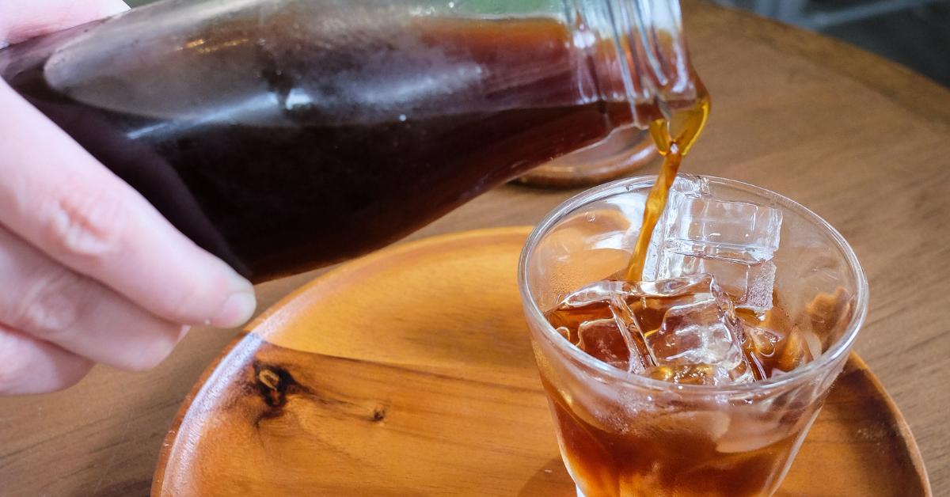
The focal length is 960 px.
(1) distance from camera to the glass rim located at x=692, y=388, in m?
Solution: I'd estimate 0.207 meters.
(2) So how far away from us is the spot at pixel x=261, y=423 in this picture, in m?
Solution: The camera is 0.276 meters from the spot at pixel x=261, y=423.
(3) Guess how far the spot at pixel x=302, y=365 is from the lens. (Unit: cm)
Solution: 29.4 centimeters.
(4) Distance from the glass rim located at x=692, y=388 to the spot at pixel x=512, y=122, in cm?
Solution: That's roughly 7.2 centimeters.
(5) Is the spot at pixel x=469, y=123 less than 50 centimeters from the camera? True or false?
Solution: True
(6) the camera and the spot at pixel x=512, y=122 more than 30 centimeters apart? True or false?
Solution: False
